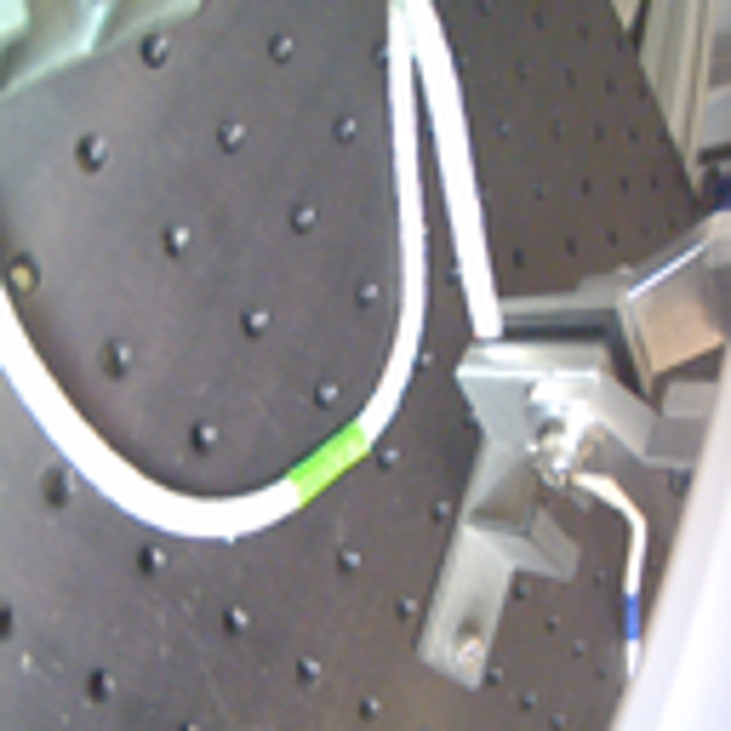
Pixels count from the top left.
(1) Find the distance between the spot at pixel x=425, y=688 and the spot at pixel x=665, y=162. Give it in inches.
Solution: 9.2 inches
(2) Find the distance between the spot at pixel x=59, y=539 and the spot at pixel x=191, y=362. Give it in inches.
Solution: 1.6 inches
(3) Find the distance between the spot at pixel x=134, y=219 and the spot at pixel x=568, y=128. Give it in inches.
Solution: 6.8 inches
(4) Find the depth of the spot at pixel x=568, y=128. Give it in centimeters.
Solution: 22.3 centimeters
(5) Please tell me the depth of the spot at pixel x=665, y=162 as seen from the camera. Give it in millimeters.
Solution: 280 millimeters
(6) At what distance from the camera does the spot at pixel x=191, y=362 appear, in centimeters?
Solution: 13.0 centimeters
